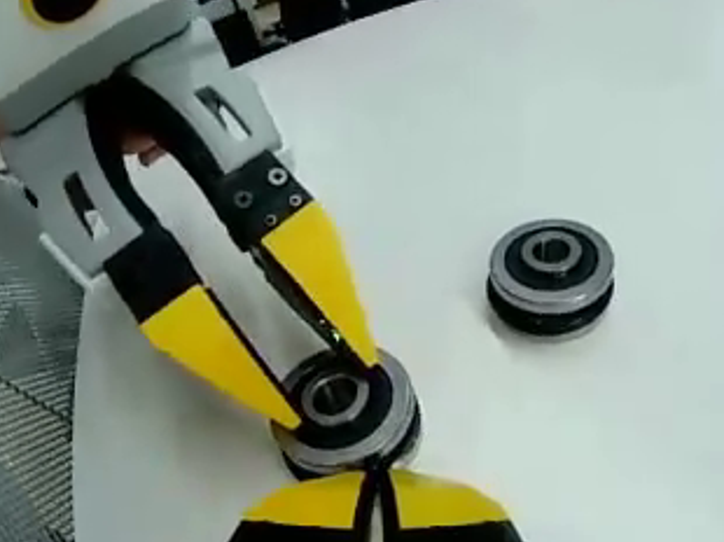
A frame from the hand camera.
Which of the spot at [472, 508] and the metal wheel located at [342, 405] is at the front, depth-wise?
the spot at [472, 508]

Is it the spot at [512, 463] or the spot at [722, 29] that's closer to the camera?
the spot at [512, 463]

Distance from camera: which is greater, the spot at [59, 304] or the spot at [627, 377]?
the spot at [59, 304]

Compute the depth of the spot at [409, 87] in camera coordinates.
approx. 0.353m

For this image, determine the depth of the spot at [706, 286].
approx. 0.145m

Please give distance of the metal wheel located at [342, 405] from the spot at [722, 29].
approx. 0.457m

